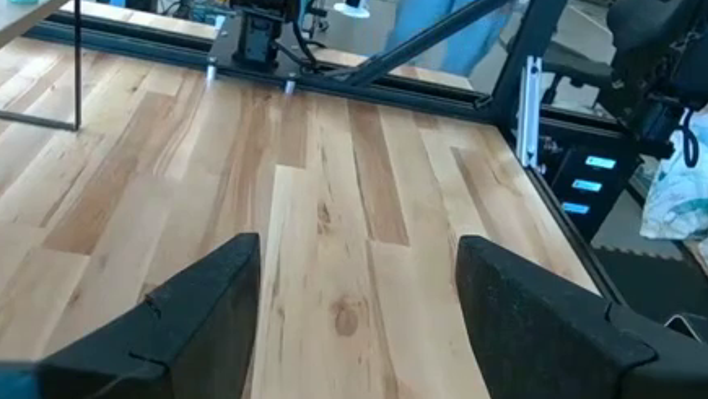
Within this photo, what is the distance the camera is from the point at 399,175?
0.60 meters

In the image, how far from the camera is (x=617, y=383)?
0.06m

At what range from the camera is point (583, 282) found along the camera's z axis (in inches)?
20.66

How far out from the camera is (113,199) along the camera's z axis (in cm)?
45.2

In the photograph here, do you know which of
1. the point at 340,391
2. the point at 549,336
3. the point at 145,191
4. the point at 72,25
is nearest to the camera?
the point at 549,336

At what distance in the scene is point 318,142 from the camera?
61.9cm

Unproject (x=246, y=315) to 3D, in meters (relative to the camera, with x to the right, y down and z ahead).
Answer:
(-0.018, 0.019, 0.089)

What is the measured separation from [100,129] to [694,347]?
0.56 metres

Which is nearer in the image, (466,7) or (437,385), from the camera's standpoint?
(437,385)

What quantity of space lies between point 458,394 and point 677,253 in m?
2.32

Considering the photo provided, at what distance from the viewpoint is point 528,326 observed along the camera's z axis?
0.08 meters

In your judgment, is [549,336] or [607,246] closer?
[549,336]

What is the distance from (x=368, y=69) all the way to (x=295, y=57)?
0.10m

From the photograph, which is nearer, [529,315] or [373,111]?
[529,315]

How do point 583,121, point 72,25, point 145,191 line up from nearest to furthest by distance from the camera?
point 145,191
point 72,25
point 583,121

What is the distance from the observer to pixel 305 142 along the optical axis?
0.61 metres

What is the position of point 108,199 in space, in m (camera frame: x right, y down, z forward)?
(-0.216, 0.000, 0.450)

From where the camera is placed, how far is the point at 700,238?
7.796 feet

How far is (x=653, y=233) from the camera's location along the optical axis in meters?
2.42

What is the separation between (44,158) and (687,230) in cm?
262.6

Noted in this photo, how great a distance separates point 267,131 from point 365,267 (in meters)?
0.23

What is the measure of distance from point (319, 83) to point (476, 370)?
45.5cm

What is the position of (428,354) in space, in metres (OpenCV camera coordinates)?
(0.055, 0.115, 0.405)
